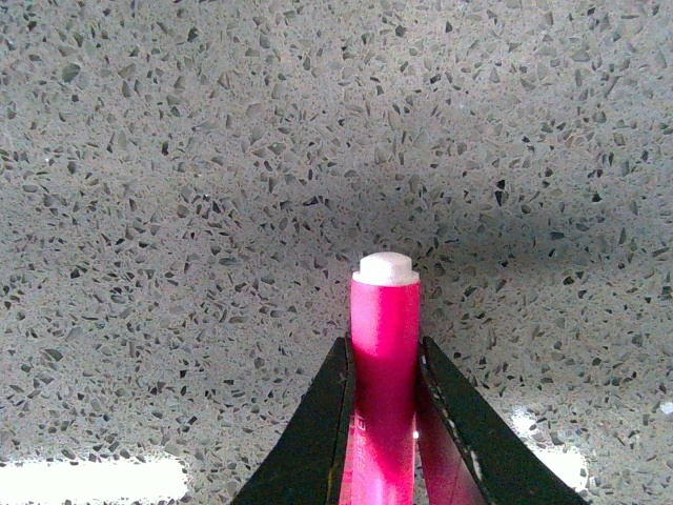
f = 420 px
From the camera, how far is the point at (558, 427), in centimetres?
about 10.2 centimetres
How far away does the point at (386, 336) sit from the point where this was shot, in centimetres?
about 8.6 centimetres
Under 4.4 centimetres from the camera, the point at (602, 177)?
no
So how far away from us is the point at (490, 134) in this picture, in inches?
about 3.7 inches
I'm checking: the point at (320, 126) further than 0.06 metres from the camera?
yes
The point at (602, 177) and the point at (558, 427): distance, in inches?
about 2.4 inches
